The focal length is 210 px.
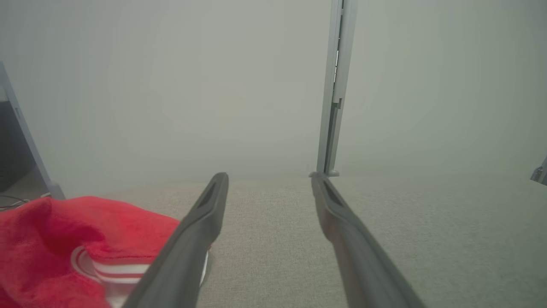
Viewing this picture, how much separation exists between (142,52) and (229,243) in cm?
60.4

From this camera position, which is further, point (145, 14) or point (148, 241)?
point (145, 14)

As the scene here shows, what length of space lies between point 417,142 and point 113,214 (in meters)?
0.898

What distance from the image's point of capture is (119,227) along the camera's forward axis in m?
0.174

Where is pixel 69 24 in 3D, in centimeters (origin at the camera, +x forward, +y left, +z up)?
(52.8, 55.5, 38.0)

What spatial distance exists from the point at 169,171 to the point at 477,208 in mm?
814

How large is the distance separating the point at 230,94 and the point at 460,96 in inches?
31.13

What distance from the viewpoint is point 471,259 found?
0.260m

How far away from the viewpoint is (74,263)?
149 millimetres

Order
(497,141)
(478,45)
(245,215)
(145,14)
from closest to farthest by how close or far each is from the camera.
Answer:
(245,215) → (145,14) → (478,45) → (497,141)

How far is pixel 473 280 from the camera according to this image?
0.233 m

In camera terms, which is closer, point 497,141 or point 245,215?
point 245,215

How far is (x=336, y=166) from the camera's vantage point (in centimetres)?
78.0

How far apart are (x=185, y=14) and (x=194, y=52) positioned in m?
0.096

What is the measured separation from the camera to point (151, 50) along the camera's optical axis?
1.890 feet

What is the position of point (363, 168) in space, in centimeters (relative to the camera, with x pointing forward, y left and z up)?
(78.9, -33.9, -1.9)

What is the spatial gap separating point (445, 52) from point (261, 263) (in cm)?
84.5

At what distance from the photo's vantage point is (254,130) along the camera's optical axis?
0.691 metres

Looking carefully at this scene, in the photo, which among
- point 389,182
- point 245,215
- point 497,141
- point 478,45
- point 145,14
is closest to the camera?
point 245,215

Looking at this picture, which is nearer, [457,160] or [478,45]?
[478,45]

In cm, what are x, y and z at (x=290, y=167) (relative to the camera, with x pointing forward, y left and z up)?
(75.4, -6.1, -1.2)

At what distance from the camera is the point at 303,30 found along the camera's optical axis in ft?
1.957

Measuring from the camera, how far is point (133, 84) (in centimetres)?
60.4
